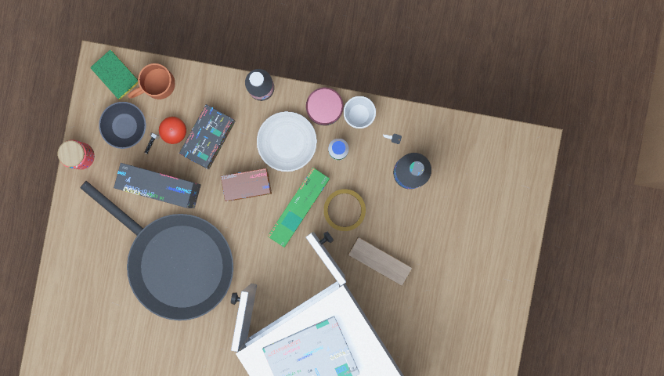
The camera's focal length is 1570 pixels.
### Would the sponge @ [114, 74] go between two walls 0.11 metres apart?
yes

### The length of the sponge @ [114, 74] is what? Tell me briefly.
Around 0.10 metres long.

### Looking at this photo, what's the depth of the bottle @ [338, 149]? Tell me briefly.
Depth: 3.45 metres.

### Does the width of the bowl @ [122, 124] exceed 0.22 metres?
no

